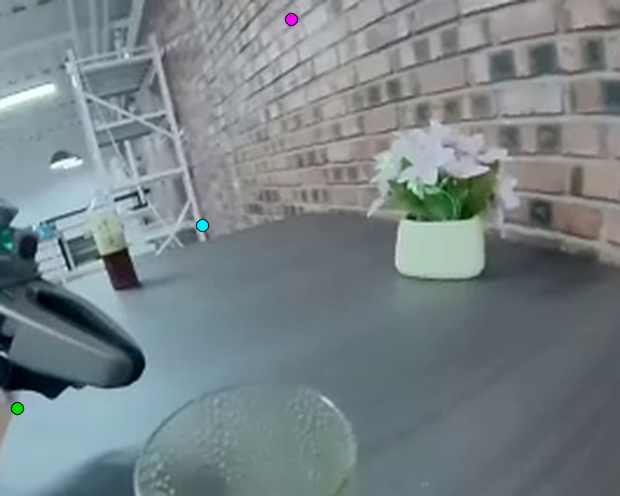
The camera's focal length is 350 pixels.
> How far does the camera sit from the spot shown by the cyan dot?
Roughly 263.9 cm.
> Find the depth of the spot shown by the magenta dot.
Around 102.2 cm.
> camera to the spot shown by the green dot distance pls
Around 28.6 cm.
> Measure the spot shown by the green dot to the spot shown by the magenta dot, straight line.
Best guess: 116.7 cm.
